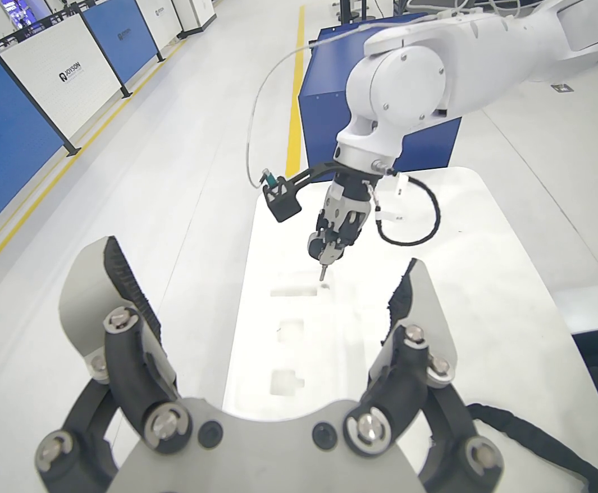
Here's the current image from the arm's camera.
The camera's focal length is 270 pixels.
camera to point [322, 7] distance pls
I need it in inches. 169.6 inches
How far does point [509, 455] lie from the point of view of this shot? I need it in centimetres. 37.2 centimetres
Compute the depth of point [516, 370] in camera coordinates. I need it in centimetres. 44.2 centimetres
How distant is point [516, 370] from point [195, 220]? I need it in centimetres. 165.6 centimetres
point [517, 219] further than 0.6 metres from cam Yes
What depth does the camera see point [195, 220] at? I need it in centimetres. 169.3 centimetres
